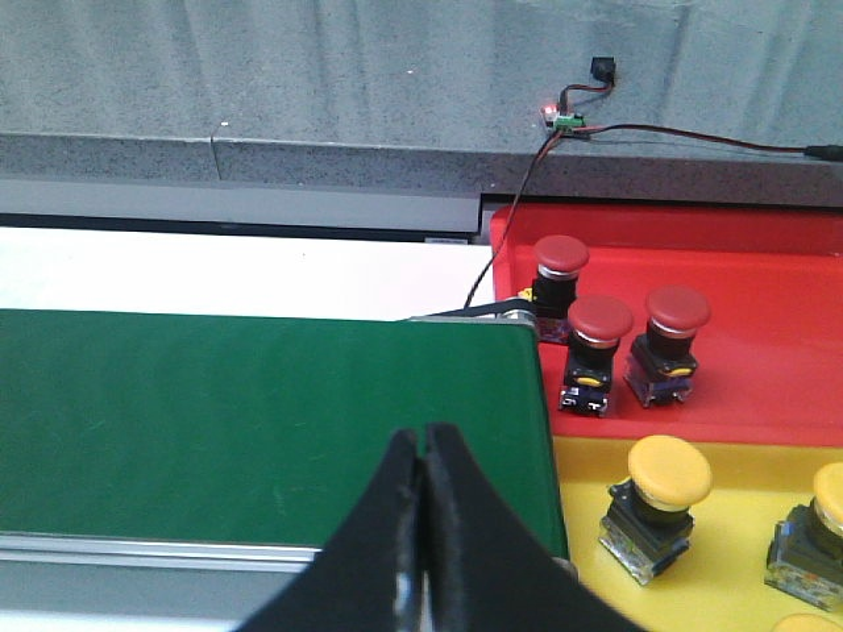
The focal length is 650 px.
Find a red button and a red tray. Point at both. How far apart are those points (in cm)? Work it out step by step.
Red button: pixel (598, 316), depth ~ 38.6 cm
Red tray: pixel (765, 266), depth ~ 55.0 cm
Offset in the image plane ~ 19.0 cm
Depth offset = 55.0 - 38.6 = 16.4 cm
Total distance = sqrt(offset in the image plane**2 + depth offset**2) = sqrt(19.0**2 + 16.4**2) = 25.1 cm
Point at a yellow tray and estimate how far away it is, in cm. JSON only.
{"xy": [715, 591], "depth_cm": 33.7}
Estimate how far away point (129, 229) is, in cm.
60.6
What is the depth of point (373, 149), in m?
0.517
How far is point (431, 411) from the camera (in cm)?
34.1
